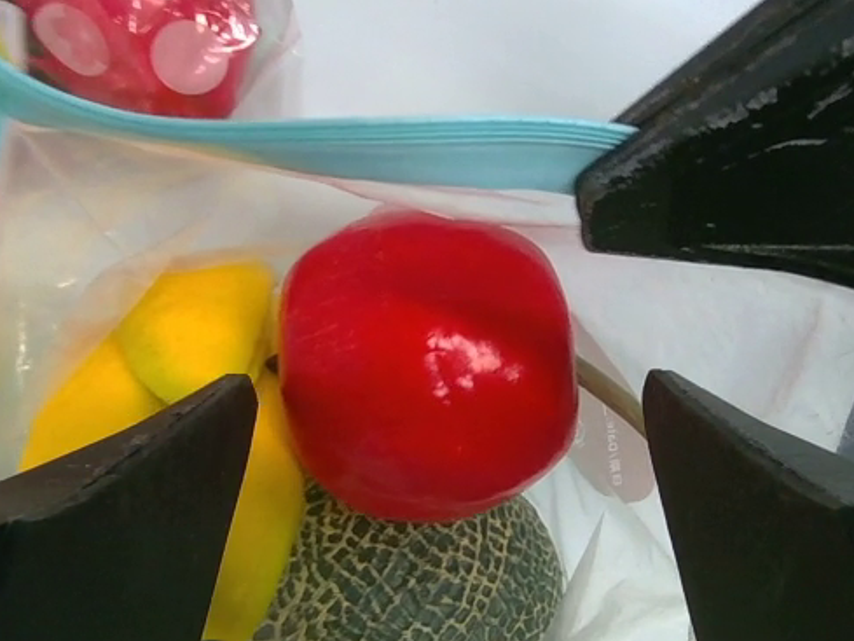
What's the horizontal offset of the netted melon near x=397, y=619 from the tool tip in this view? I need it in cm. 1.4 centimeters to the left
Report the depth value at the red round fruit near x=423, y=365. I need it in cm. about 13.9 centimeters
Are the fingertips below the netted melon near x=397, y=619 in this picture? no
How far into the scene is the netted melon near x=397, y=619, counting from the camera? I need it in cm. about 18.1 centimeters
